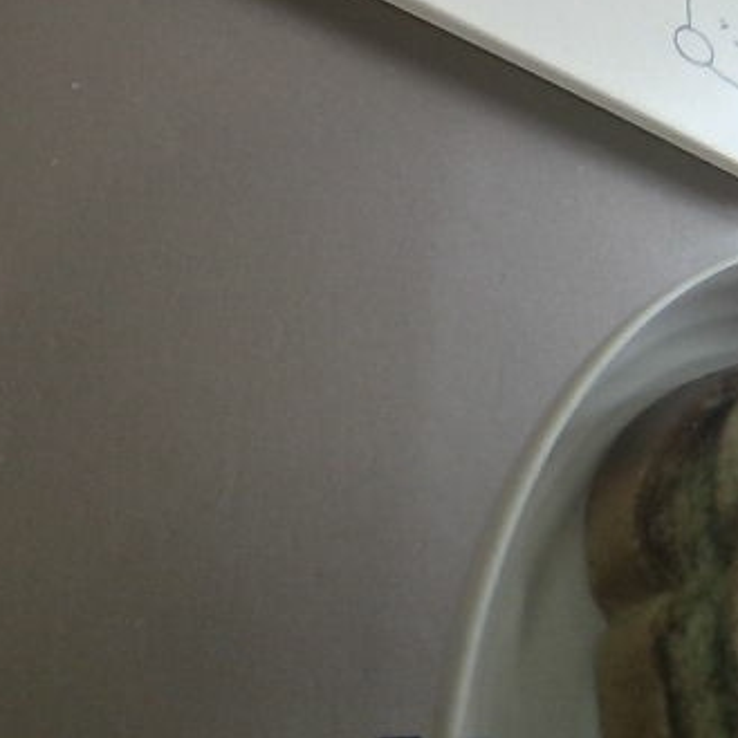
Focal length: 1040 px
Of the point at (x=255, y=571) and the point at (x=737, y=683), the point at (x=255, y=571) is lower.
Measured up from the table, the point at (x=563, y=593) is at 79 millimetres.
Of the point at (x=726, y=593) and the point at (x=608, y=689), the point at (x=726, y=593) is higher.
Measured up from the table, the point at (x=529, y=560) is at 77 millimetres.
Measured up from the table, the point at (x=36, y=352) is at 0 millimetres.
